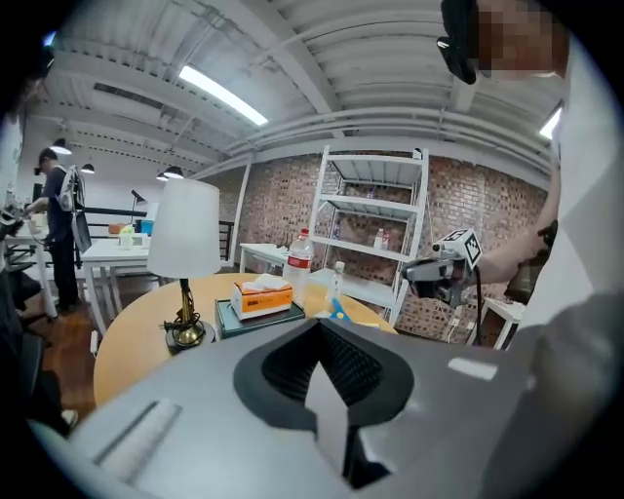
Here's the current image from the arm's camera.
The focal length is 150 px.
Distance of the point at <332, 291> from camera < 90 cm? yes
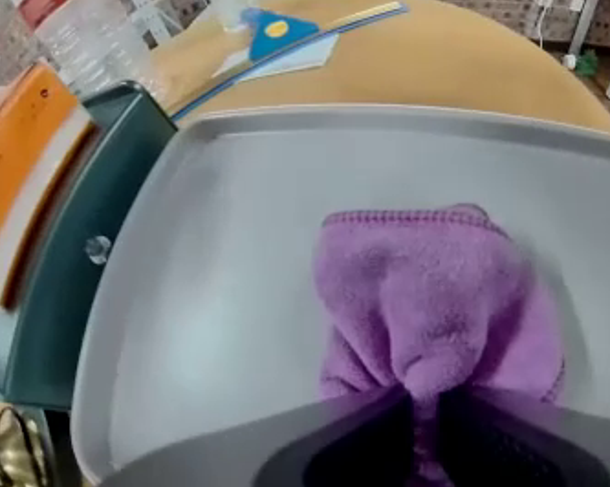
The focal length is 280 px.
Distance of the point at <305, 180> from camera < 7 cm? no
